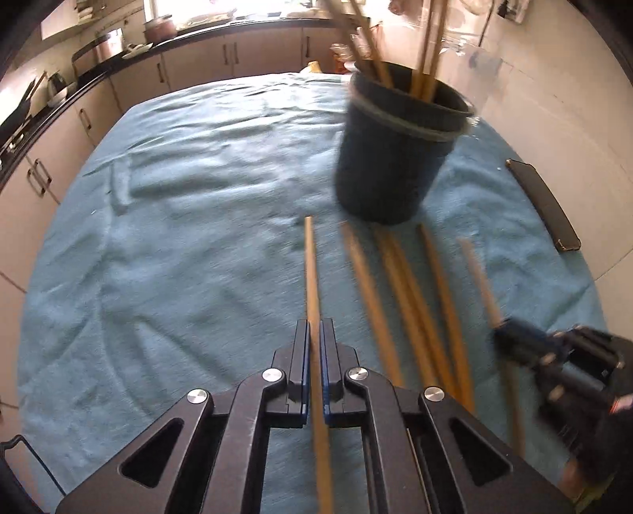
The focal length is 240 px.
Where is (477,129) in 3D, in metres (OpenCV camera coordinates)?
(0.285, -0.235, 0.308)

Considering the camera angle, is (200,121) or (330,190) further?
(200,121)

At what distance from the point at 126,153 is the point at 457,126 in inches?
13.62

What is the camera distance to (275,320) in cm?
13.8

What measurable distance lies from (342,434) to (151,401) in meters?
0.11

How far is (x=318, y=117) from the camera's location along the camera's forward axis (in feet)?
0.84

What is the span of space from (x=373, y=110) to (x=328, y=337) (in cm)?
11.5

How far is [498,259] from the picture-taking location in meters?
0.17

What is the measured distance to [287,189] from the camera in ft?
0.62

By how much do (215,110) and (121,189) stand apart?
168mm

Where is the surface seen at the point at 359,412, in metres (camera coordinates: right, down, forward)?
(0.014, 0.048, 0.067)

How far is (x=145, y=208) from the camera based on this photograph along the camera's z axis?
0.568 feet

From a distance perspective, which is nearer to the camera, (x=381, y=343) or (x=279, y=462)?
(x=279, y=462)

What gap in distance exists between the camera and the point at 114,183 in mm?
190

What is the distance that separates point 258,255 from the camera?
0.16 metres

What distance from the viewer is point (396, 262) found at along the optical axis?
0.16 meters

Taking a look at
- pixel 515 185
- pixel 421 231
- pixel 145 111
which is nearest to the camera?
pixel 421 231

